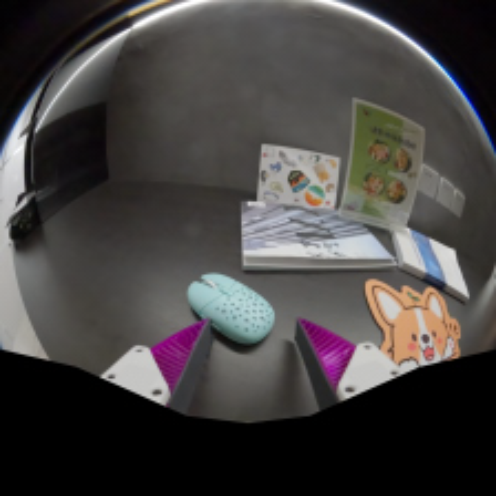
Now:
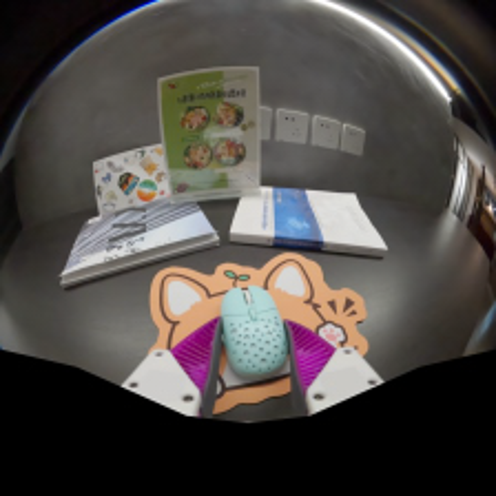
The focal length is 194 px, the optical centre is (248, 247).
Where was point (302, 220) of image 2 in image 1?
[434, 264]
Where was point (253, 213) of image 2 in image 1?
[409, 249]
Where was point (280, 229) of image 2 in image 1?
[427, 267]
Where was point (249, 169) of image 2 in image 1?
[404, 210]
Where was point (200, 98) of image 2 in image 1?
[386, 136]
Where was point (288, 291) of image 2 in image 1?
[435, 313]
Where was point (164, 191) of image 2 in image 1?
[330, 202]
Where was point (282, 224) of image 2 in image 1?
[427, 264]
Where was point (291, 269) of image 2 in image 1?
[434, 299]
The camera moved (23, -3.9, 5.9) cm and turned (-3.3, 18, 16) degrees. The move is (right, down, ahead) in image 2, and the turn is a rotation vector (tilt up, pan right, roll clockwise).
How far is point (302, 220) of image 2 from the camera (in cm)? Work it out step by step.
Match in image 1: (434, 264)
Lens distortion: too large to triangulate
Depth ≈ 35.1 cm
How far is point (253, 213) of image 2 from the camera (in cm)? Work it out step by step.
Match in image 1: (409, 249)
Lens distortion: too large to triangulate
Depth ≈ 36.5 cm
